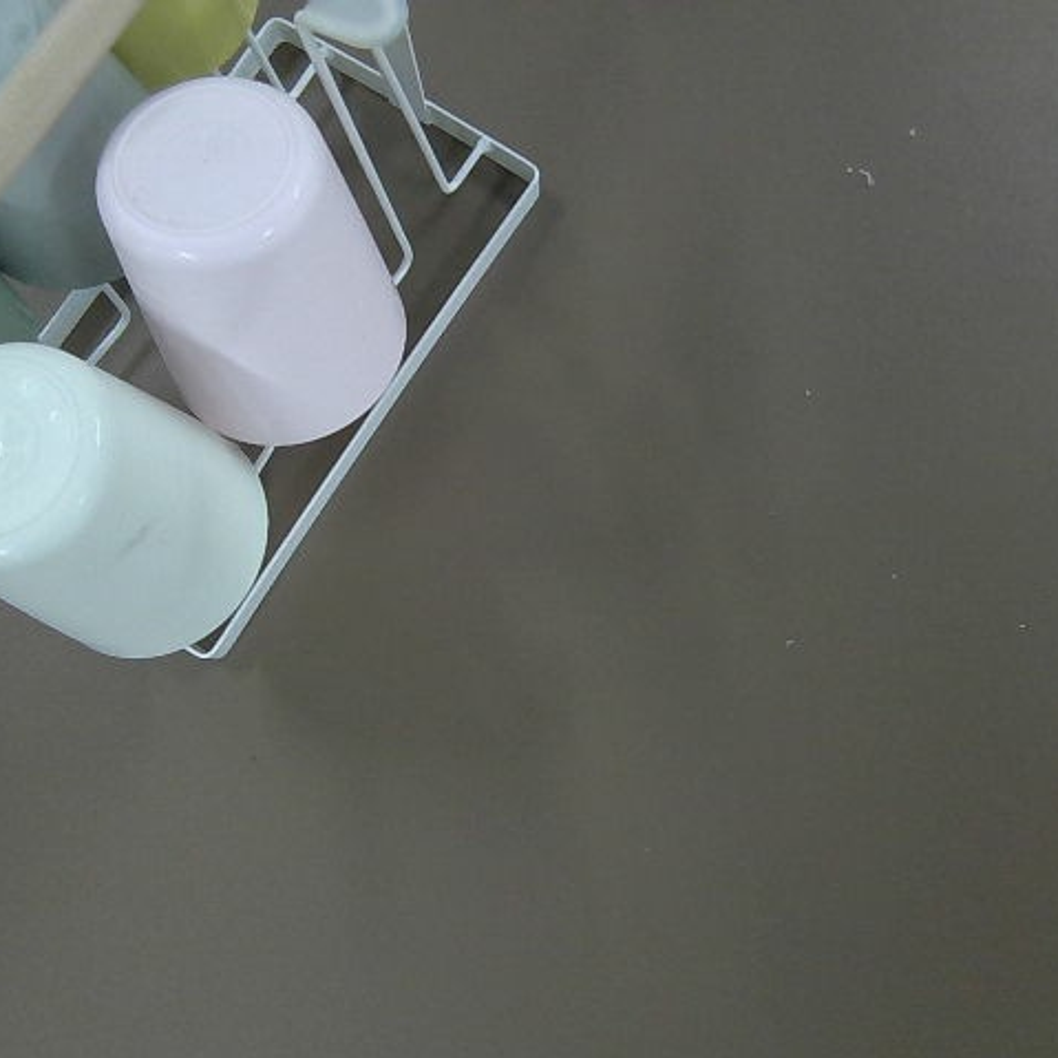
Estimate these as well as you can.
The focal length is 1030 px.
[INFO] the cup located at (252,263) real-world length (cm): 10.0
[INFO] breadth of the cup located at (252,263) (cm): 6.2
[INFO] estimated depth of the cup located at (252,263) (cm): 24.9
